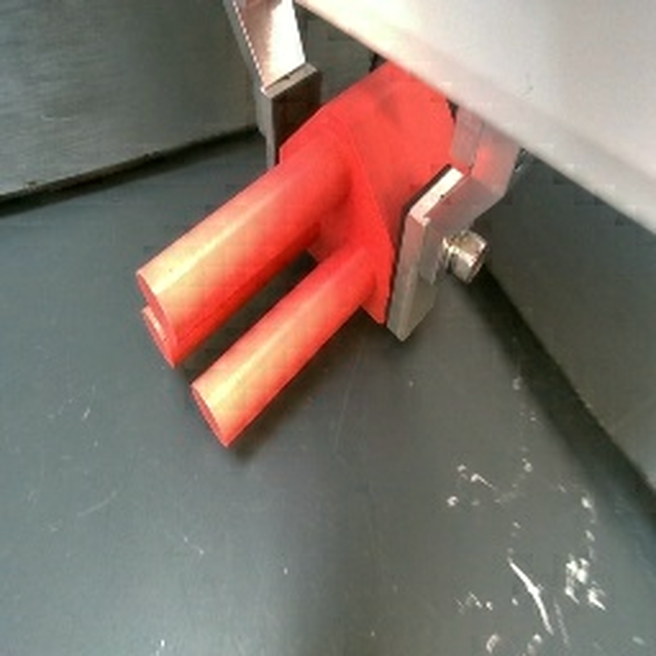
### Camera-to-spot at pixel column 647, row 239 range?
I'd estimate 0.12 meters.

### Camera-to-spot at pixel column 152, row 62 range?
I'd estimate 0.17 meters.

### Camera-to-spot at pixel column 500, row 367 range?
I'd estimate 0.14 meters.

